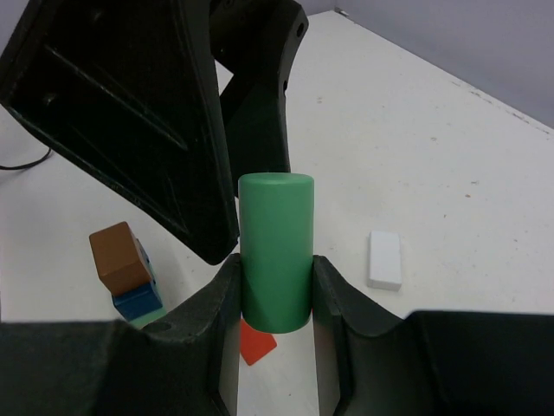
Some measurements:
distance from camera to the spot at pixel (288, 329)? Approximately 12.6 centimeters.
Depth of the spot at pixel (302, 367) from the viewer? Approximately 27.6 centimeters.
Which sits in front relative to the camera, the spot at pixel (428, 167) or the spot at pixel (302, 24)? The spot at pixel (302, 24).
distance from camera to the spot at pixel (150, 163)? Approximately 10.9 centimeters.
Tell me the distance from the viewpoint to the spot at pixel (247, 311). Approximately 12.9 centimeters.
Please verify whether the lens is less than 70 centimeters from the spot at pixel (503, 250). Write 1 for yes and 0 for no. 1
